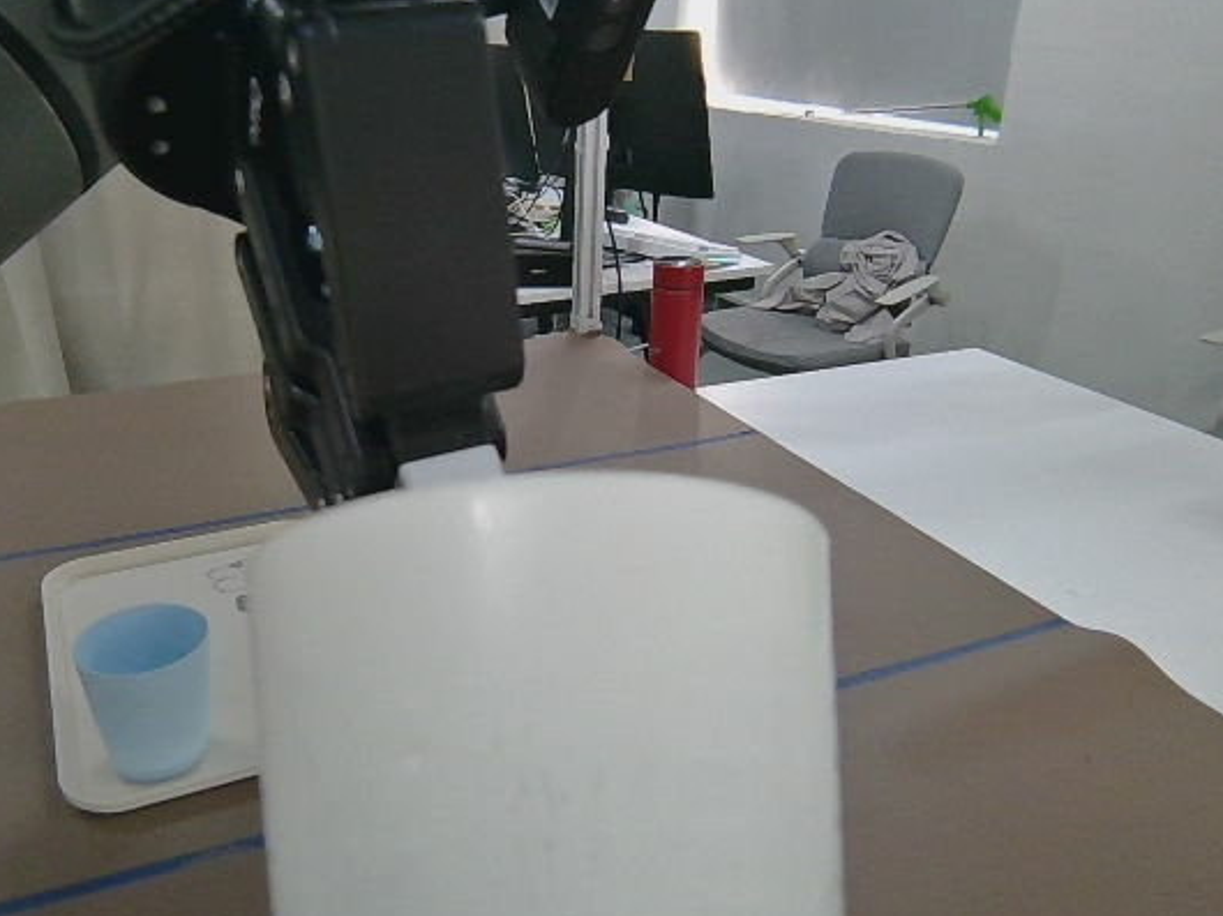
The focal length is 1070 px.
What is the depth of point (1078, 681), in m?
0.72
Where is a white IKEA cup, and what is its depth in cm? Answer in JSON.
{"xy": [548, 744], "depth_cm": 14.5}
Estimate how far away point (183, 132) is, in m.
0.23
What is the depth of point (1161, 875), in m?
0.56
